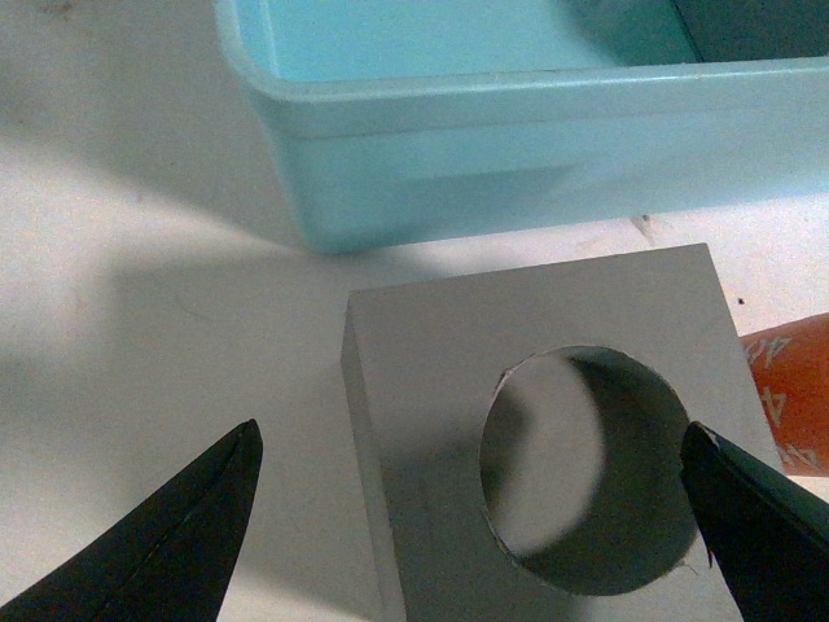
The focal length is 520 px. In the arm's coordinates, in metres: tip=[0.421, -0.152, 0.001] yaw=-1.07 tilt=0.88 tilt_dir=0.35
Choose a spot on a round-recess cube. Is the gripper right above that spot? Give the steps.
Round-recess cube: at (415, 376)
Going straight down, the gripper lands at: (458, 427)
Offset right in the picture ~ -0.008 m
Offset up in the picture ~ 0.010 m
Picture right, in the arm's axes = (cos(yaw), sin(yaw)) = (cos(-1.07), sin(-1.07)) = (0.480, -0.877)
Picture up, in the arm's axes = (-sin(yaw), cos(yaw)) = (0.877, 0.480)
Move = offset right * picture right + offset up * picture up = -0.008 * (0.480, -0.877) + 0.010 * (0.877, 0.480) = (0.005, 0.012) m
Goal = tip + move = (0.421, -0.152) + (0.005, 0.012) = (0.426, -0.140) m
Length of the move = sqrt(0.005**2 + 0.012**2) = 0.013 m
Lined up (within 0.02 m)? 0.013 < 0.02, so yes
